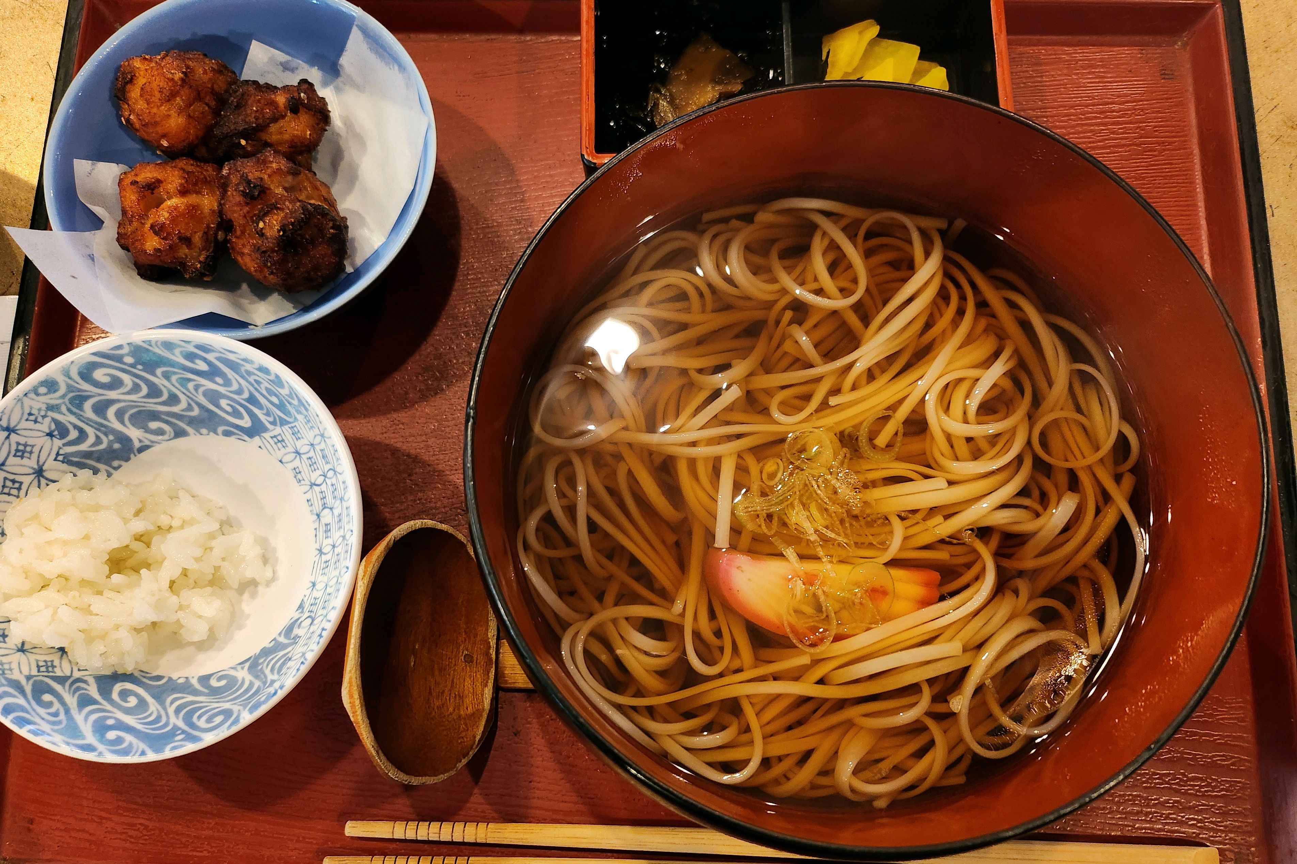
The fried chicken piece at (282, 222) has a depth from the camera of 266 mm.
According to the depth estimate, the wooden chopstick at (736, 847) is 250 mm from the camera.
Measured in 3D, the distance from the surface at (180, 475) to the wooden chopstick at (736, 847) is 198 mm.
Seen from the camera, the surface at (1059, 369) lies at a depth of 262 mm.
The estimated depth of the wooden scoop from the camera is 259 mm.
